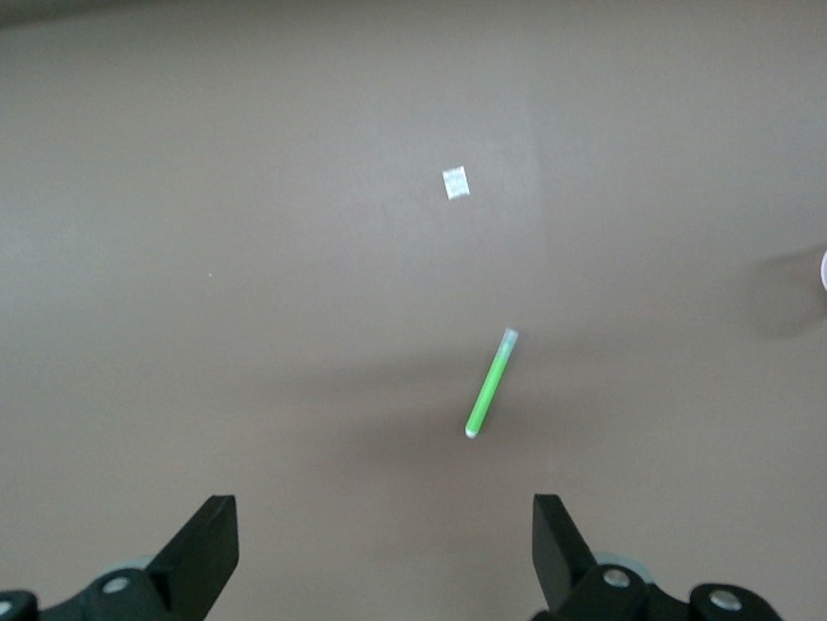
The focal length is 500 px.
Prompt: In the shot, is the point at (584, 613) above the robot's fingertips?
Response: No.

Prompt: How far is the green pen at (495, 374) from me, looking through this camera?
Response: The camera is 22.6 inches from the green pen at (495, 374).

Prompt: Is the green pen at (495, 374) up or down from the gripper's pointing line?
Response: To aim directly at the green pen at (495, 374), the end effector must shift, in its own frame, down.

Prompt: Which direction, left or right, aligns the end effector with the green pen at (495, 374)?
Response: Going by the photo, right.

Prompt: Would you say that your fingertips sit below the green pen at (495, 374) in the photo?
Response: Yes.

